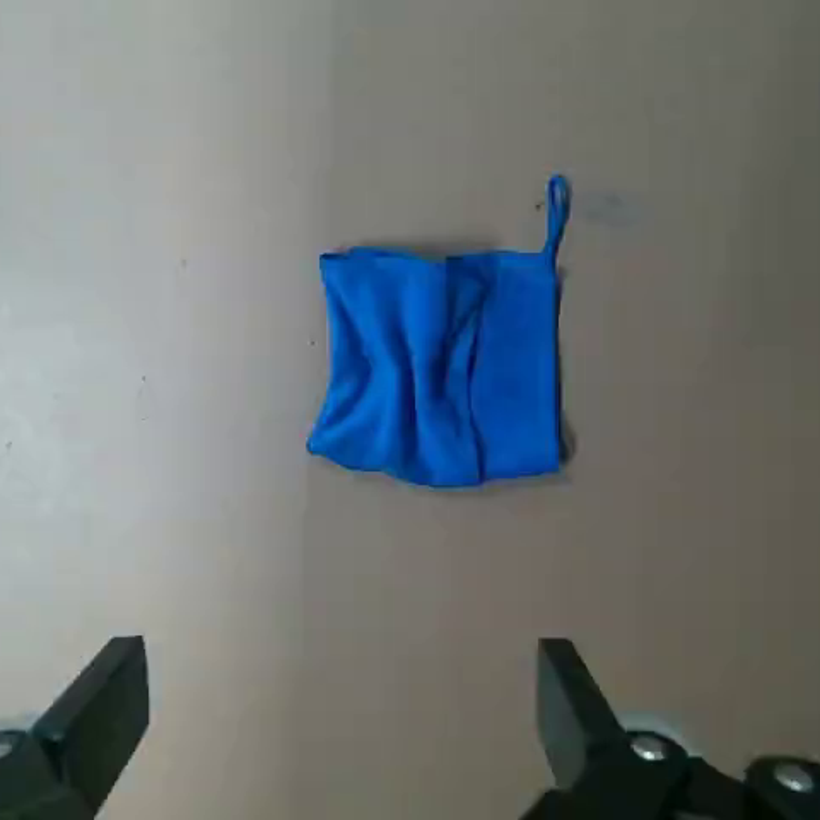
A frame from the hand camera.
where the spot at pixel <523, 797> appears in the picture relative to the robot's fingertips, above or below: below
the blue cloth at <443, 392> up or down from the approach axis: up
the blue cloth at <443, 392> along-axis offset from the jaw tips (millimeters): 270
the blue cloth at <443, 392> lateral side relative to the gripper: right
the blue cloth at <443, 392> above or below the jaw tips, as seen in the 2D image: above
